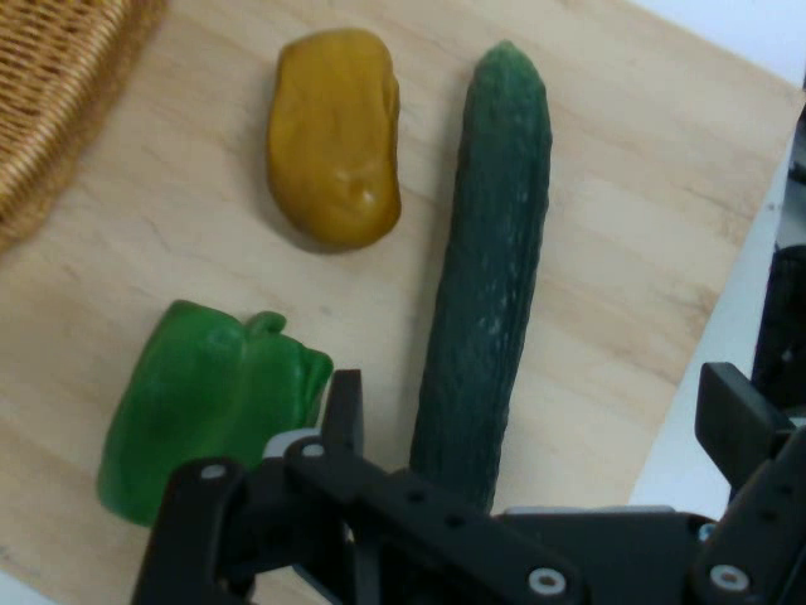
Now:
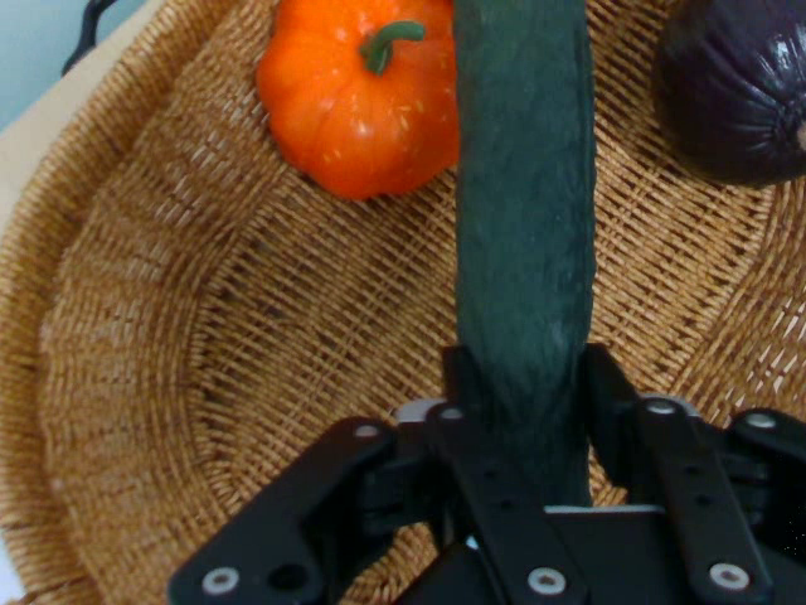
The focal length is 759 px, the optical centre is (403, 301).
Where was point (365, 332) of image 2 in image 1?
out of view
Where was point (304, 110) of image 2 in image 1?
out of view
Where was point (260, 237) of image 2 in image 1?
out of view
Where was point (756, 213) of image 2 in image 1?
out of view
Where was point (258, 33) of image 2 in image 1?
out of view
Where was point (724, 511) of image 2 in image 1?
on the gripper
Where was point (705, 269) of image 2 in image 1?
out of view
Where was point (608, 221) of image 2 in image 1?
out of view
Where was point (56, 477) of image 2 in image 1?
out of view
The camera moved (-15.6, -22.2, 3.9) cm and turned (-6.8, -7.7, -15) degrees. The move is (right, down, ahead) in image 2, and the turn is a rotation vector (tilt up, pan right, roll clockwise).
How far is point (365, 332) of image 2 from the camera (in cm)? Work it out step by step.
In image 1: out of view, so can't triangulate
Depth ≈ 30.3 cm
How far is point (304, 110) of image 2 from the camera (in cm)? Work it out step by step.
In image 1: out of view, so can't triangulate
Depth ≈ 26.9 cm
